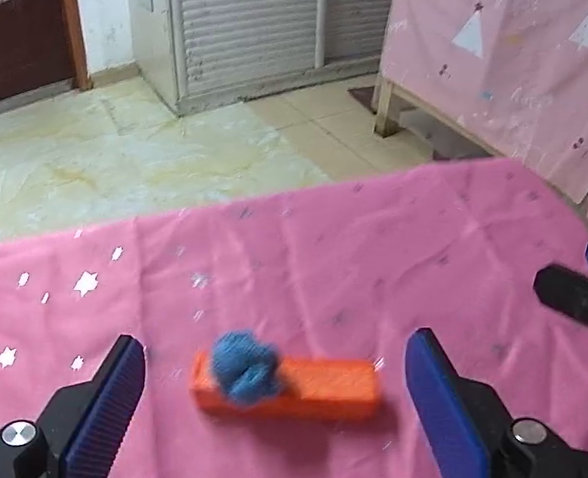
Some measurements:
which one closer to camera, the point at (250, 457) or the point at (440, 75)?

point at (250, 457)

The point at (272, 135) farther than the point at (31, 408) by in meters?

1.65

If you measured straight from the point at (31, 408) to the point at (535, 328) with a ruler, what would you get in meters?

0.31

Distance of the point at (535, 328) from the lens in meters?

0.27

